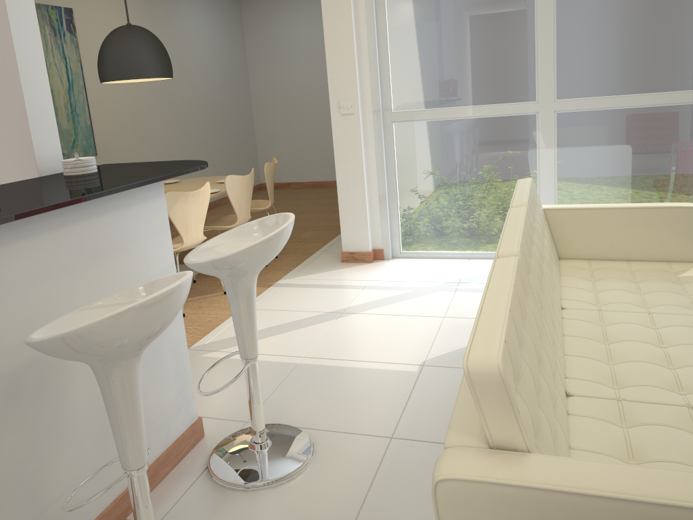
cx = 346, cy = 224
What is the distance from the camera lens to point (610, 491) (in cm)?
105

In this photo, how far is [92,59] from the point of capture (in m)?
6.40

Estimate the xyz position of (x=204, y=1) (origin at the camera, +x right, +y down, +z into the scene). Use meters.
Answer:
(-2.02, -3.15, 8.48)

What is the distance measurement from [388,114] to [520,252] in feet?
10.8

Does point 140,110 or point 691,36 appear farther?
point 140,110

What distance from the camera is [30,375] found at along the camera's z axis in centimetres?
182

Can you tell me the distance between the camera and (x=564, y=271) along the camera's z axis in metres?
3.16

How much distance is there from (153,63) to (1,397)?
3.63m

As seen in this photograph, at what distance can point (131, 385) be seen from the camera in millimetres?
1662

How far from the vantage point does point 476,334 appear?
4.34 feet

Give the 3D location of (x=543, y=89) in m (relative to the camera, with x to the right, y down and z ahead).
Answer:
(1.52, -1.04, 4.62)

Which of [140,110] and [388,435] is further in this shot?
[140,110]

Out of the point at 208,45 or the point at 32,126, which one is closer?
the point at 32,126

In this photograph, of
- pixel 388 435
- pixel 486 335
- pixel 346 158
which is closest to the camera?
pixel 486 335

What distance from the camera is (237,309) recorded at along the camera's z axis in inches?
91.8

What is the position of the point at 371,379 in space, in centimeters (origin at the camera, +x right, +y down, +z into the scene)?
(13, 81, 312)

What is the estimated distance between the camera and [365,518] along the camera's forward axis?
2.11 metres

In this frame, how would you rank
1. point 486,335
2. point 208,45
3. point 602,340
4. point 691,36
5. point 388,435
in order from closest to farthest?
point 486,335
point 602,340
point 388,435
point 691,36
point 208,45

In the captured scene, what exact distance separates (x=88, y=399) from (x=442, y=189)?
3562mm

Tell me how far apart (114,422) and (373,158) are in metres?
3.72

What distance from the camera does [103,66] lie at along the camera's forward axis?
4796mm

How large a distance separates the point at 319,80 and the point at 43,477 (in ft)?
26.6

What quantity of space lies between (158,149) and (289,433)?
5608 mm
